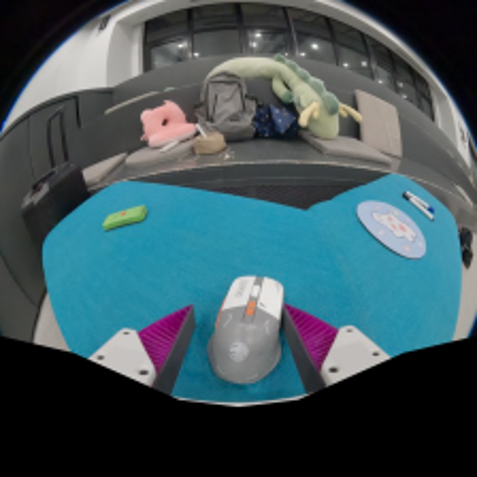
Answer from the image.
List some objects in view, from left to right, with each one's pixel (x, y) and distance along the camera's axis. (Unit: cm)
1. beige cushion: [94, 173]; 73.1 cm
2. green box: [135, 214]; 35.6 cm
3. beige cushion: [145, 156]; 75.3 cm
4. pink neck pillow: [165, 124]; 92.4 cm
5. tan pouch: [211, 141]; 73.6 cm
6. gray backpack: [226, 107]; 81.2 cm
7. dark blue bag: [269, 120]; 86.9 cm
8. beige cushion: [339, 145]; 74.9 cm

